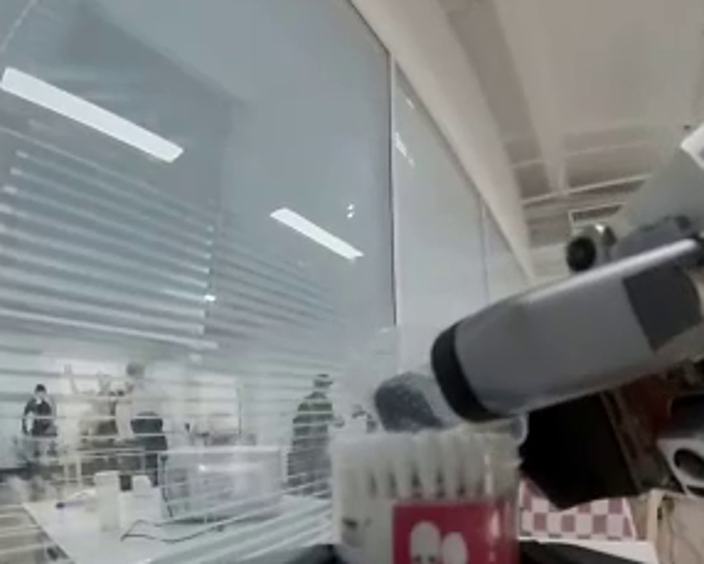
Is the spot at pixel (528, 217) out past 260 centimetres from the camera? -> Yes.
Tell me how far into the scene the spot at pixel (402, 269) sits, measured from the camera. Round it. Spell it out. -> One hundred four centimetres.
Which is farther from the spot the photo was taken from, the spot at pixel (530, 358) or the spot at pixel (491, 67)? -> The spot at pixel (491, 67).
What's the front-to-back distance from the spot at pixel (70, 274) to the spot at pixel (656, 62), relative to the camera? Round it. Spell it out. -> One hundred fifty-four centimetres.
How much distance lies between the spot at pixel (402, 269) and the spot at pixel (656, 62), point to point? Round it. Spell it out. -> Two hundred fifty-four centimetres.
